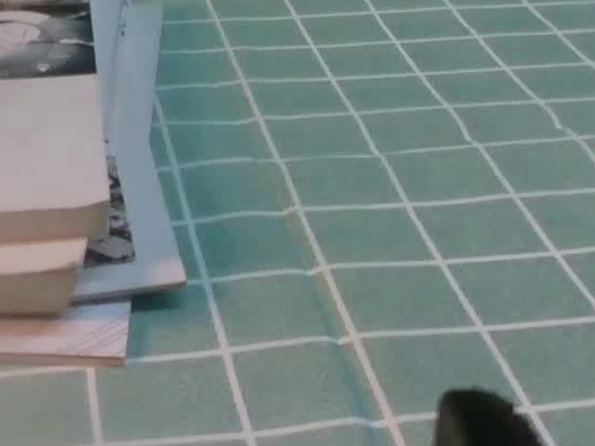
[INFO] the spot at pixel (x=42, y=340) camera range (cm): 33.7
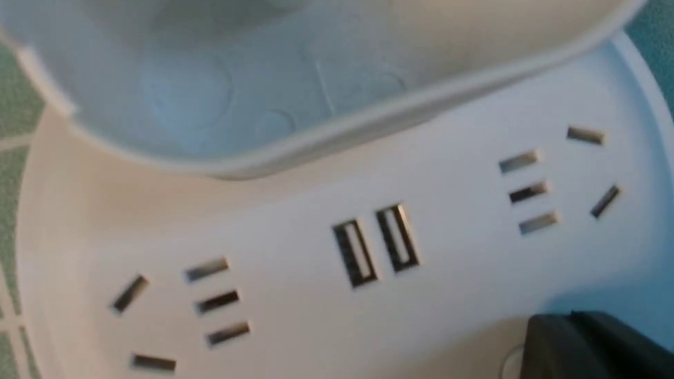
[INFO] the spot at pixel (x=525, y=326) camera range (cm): 13.3
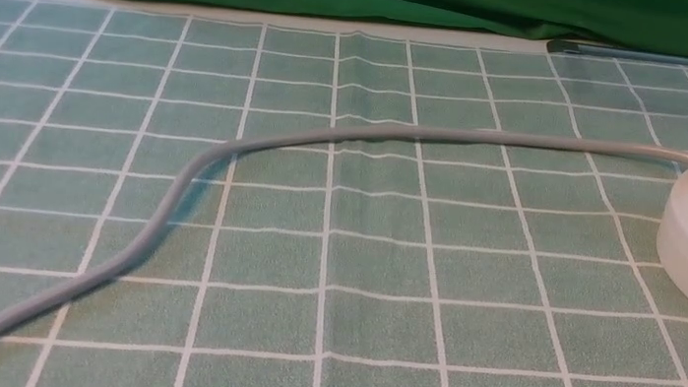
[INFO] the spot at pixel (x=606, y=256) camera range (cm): 41.8
